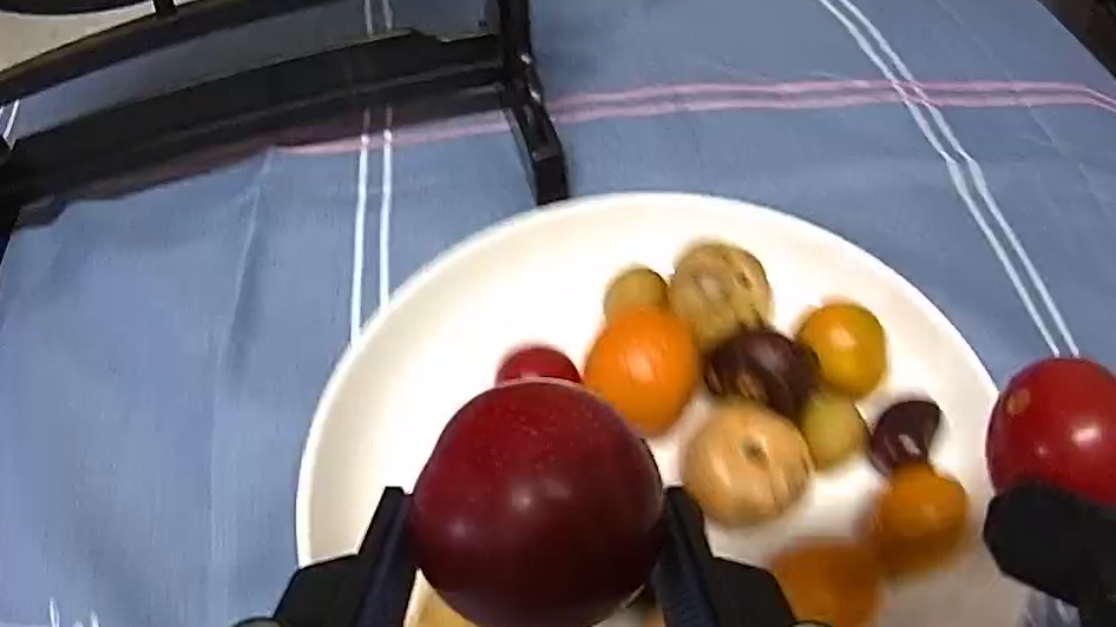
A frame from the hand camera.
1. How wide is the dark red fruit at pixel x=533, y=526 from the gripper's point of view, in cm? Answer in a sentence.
The dark red fruit at pixel x=533, y=526 is roughly 3.9 centimeters across.
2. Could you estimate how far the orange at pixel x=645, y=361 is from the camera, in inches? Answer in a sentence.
The orange at pixel x=645, y=361 sits 9.4 inches from the camera.
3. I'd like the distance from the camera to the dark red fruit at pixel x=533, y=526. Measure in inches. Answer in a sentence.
The dark red fruit at pixel x=533, y=526 lies at roughly 3.8 inches from the camera.
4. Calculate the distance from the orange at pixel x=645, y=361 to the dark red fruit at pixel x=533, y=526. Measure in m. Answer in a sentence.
A string stretched from the orange at pixel x=645, y=361 to the dark red fruit at pixel x=533, y=526 would measure 0.149 meters.
